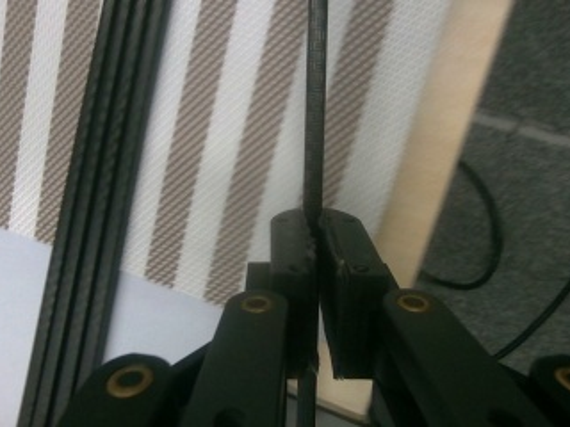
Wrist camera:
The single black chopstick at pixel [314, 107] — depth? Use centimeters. 10.9 centimeters.
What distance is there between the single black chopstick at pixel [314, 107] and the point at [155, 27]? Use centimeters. About 5.7 centimeters, straight-line.
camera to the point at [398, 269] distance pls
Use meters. Its depth is about 0.142 meters.
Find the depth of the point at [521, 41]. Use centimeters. About 68.7 centimeters from the camera.
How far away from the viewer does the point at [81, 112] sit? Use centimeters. It's about 12.5 centimeters away.
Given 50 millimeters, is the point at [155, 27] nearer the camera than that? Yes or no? No
